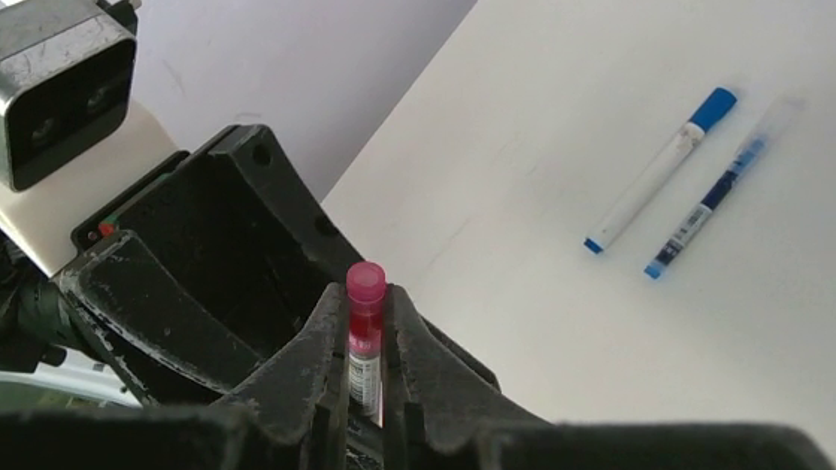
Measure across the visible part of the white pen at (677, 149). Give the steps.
True size ≈ 14.4 cm
Opposite edges: (589, 249), (729, 91)
Size in pixels = √((729 − 589)² + (249 − 91)²) = 211 px
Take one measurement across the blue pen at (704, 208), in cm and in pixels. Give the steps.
True size ≈ 14.6 cm
Opposite edges: (650, 276), (790, 102)
Size in pixels = √((790 − 650)² + (276 − 102)²) = 223 px
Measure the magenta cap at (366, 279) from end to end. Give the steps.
True size ≈ 1.0 cm
Opposite edges: (366, 261), (366, 303)
Size in pixels = 303 − 261 = 42 px
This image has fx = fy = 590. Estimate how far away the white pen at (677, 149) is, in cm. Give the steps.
Distance from the camera = focal length × true size ÷ size in pixels = 590 × 14.4 ÷ 211 = 40.3 cm
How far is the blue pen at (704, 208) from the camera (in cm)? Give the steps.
Distance from the camera = focal length × true size ÷ size in pixels = 590 × 14.6 ÷ 223 = 38.6 cm
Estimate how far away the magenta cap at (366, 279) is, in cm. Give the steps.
Distance from the camera = focal length × true size ÷ size in pixels = 590 × 1.0 ÷ 42 = 14.0 cm
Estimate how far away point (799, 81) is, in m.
0.38
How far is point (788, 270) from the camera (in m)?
0.34
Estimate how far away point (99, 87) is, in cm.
15.9
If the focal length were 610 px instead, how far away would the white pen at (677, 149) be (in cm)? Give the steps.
Distance from the camera = focal length × true size ÷ size in pixels = 610 × 14.4 ÷ 211 = 41.6 cm
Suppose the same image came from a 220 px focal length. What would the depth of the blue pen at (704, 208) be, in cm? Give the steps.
Distance from the camera = focal length × true size ÷ size in pixels = 220 × 14.6 ÷ 223 = 14.4 cm
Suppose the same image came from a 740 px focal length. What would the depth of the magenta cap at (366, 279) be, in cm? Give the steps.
Distance from the camera = focal length × true size ÷ size in pixels = 740 × 1.0 ÷ 42 = 17.6 cm
